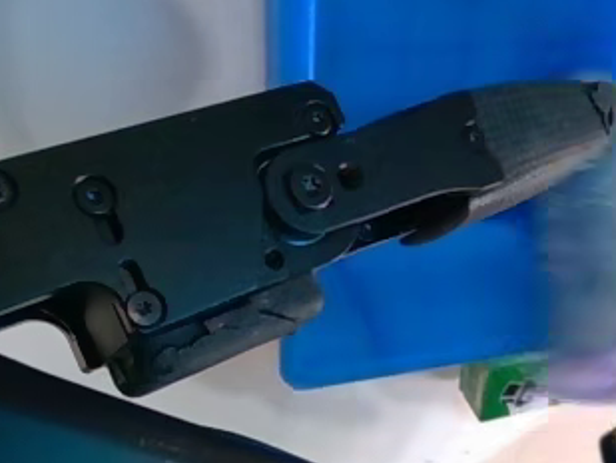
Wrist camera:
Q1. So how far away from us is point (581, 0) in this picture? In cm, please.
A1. roughly 28.4 centimeters

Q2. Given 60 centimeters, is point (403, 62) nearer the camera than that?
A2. yes

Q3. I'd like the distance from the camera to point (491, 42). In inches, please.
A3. roughly 11.2 inches

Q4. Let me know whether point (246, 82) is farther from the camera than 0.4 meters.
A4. no

